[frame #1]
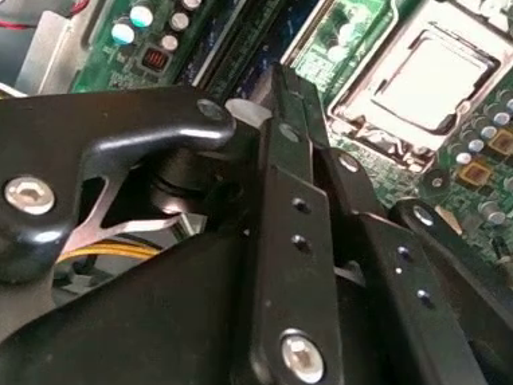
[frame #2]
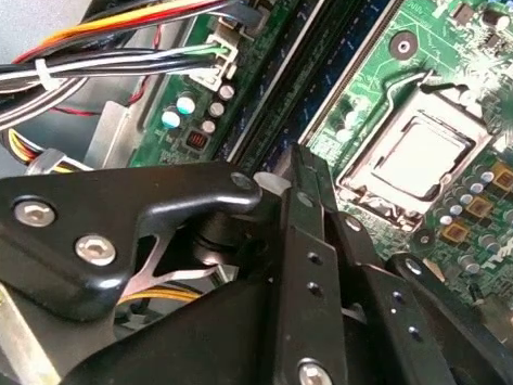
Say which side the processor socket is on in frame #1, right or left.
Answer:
Right
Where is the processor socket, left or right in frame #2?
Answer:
Right
